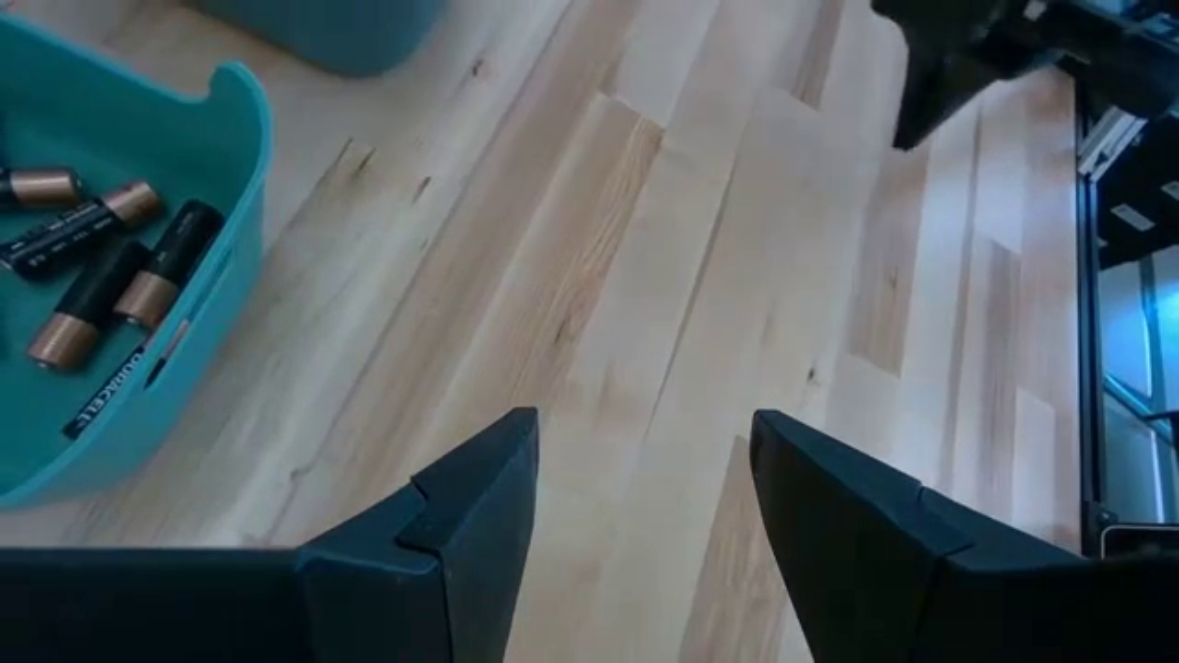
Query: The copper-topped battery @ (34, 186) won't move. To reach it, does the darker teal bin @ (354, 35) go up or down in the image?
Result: Down
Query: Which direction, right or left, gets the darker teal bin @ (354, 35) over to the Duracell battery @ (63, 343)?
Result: Left
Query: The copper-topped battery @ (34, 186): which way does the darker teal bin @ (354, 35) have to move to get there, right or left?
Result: Left
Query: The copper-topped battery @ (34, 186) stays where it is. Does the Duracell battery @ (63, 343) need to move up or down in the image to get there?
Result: Up
